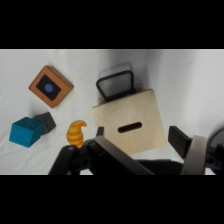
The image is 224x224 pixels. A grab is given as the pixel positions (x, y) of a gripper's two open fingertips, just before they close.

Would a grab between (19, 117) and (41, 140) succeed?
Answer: Yes

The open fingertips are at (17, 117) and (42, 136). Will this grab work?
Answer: Yes

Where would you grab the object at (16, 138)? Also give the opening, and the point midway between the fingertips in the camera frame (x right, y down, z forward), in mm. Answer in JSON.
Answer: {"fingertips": [[20, 117], [39, 142]], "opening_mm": 90, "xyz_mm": [-243, 49, 358]}

